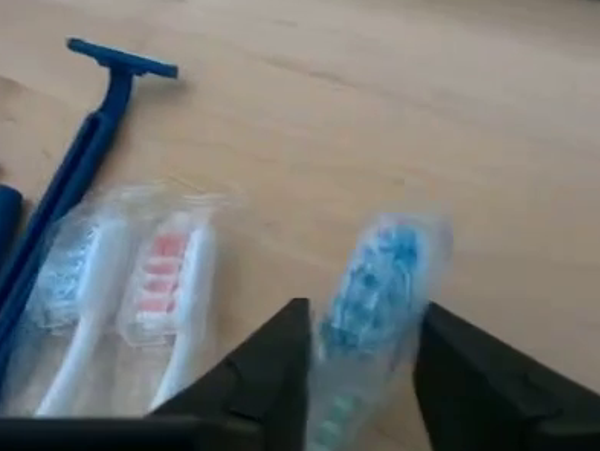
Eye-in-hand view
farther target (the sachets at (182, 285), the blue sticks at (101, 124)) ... The blue sticks
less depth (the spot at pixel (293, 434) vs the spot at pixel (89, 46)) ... The spot at pixel (293, 434)
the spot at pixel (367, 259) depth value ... 11 centimetres
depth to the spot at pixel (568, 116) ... 15 centimetres
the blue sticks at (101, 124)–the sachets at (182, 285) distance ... 8 centimetres
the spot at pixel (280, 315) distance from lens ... 9 centimetres
